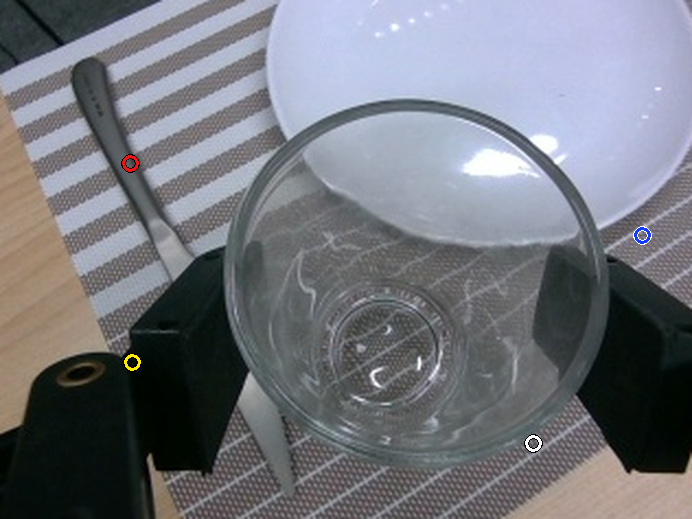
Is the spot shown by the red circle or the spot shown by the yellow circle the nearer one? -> spot shown by the yellow circle
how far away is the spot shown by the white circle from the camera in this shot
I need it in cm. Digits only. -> 18.4
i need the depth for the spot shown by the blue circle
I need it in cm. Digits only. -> 20.5
